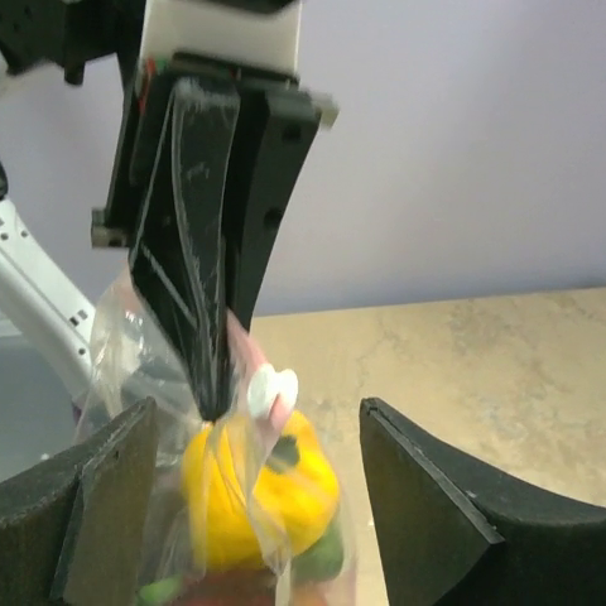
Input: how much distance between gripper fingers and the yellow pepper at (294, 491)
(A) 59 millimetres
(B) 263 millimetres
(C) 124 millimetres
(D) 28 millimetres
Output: C
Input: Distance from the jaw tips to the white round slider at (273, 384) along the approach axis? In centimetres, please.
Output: 0.7 centimetres
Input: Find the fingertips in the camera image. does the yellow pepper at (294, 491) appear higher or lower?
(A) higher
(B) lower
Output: B
